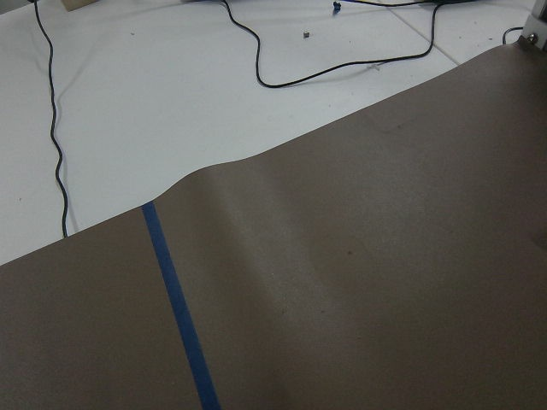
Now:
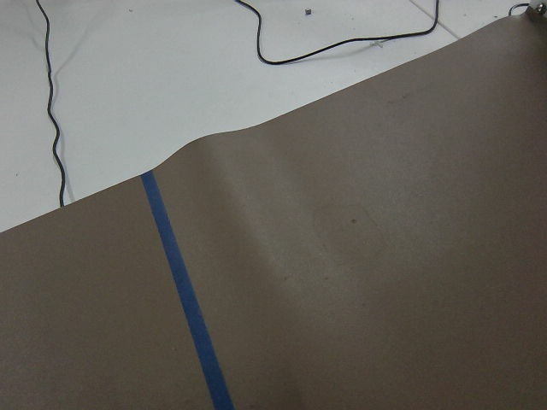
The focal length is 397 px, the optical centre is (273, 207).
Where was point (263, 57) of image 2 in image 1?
[262, 80]
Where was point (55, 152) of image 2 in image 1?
[57, 176]
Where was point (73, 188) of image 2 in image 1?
[76, 213]
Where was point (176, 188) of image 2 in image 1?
[176, 219]
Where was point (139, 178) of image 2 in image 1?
[140, 210]
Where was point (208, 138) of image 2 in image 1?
[208, 169]
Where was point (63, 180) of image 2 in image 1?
[66, 205]
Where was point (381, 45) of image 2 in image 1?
[378, 68]
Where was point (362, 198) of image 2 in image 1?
[358, 230]
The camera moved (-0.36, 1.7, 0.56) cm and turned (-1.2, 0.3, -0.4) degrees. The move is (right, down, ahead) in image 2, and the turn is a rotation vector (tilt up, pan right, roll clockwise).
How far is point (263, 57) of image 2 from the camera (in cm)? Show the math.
Match in image 1: (262, 80)
Lens distortion: small
With the camera's turn undone = (262, 80) rotated by (1.2, -0.3, 0.4) degrees = (261, 71)
Disparity in y = 71 - 57 = 14 px
Pixels from centre = 71 - 207 = -136 px
Depth = (focal length · move down - pixels from centre · move ahead) / disparity = (397 · 1.7 - (-136) · 0.56) / 14 = (674.9 - (-76.16)) / 14 = 751.06 / 14 = 53.6 cm
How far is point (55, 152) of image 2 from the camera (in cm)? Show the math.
Match in image 1: (57, 176)
Lens distortion: small
With the camera's turn undone = (57, 176) rotated by (1.2, -0.3, 0.4) degrees = (54, 166)
Disparity in y = 166 - 152 = 14 px
Pixels from centre = 166 - 207 = -41 px
Depth = (focal length · move down - pixels from centre · move ahead) / disparity = (397 · 1.7 - (-41) · 0.56) / 14 = (674.9 - (-22.96)) / 14 = 697.86 / 14 = 49.8 cm
